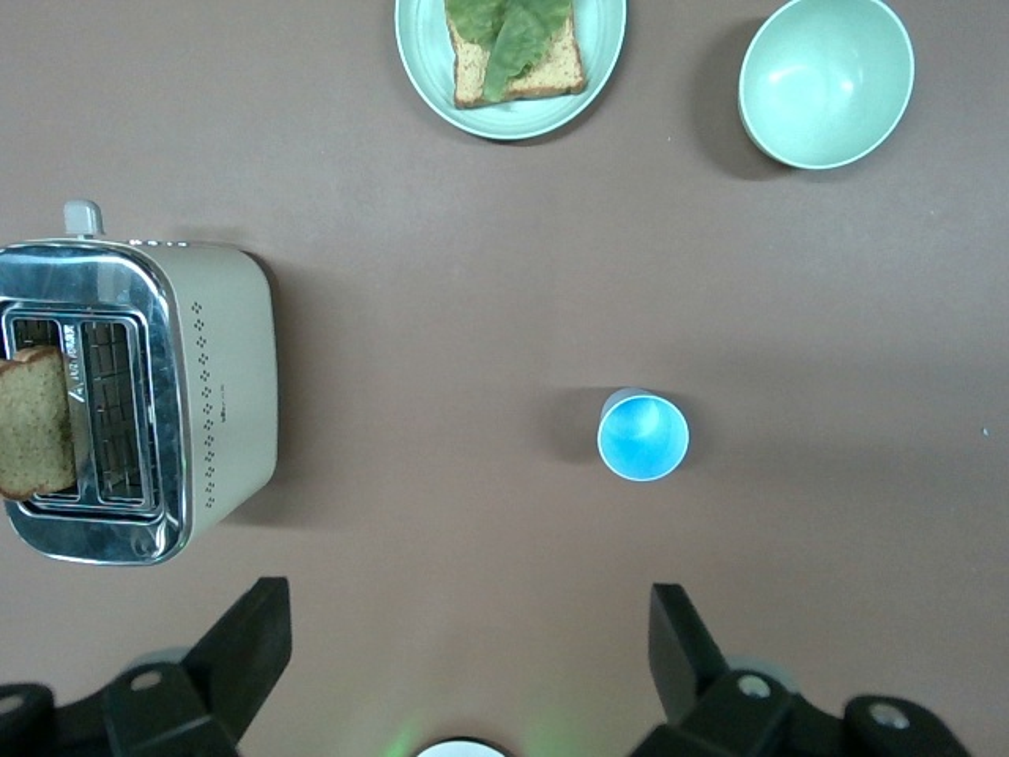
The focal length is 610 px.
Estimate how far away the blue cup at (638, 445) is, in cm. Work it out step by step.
True span: about 8.0 cm
Opposite edges: (628, 478), (655, 397)
Span in pixels = sqrt((655 - 628)^2 + (478 - 397)^2) = 85 px
Depth = focal length * true span / span in pixels = 610 * 8.0 / 85 = 57.4 cm
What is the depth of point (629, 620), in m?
0.653
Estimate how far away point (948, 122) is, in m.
0.536
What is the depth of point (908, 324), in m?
0.572
